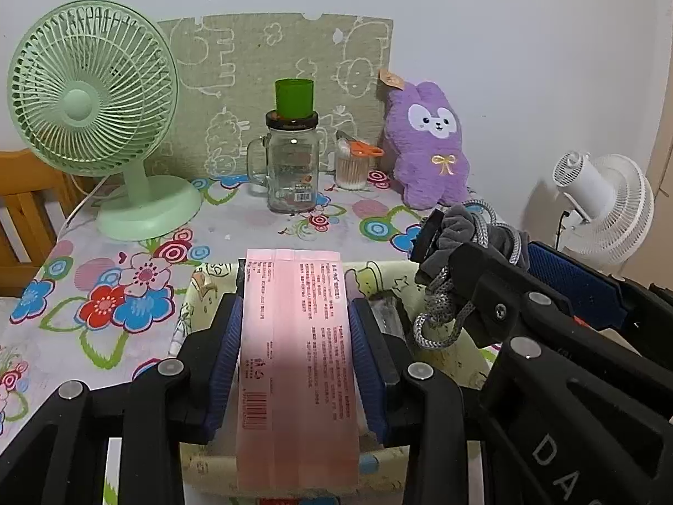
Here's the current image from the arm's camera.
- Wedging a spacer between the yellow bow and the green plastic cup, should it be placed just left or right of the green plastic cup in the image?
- Right.
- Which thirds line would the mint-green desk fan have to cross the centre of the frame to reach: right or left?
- Right.
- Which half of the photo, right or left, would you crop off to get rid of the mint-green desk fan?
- Left.
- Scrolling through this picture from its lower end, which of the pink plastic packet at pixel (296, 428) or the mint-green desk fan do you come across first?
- The pink plastic packet.
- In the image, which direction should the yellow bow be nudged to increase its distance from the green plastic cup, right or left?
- Right.
